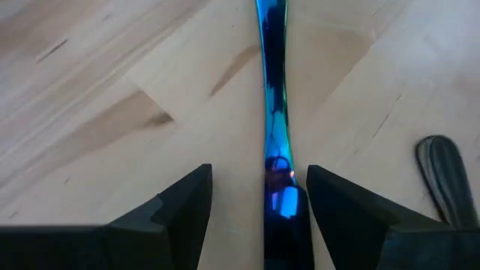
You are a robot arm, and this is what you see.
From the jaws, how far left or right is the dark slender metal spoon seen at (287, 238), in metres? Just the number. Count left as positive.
-0.010
